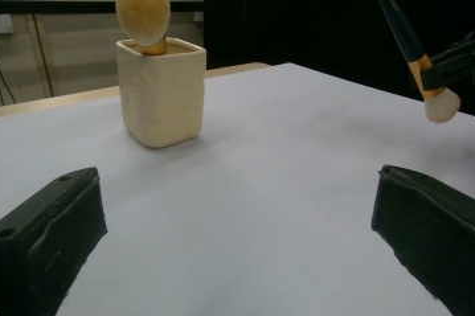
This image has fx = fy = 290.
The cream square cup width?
Approx. 94 mm
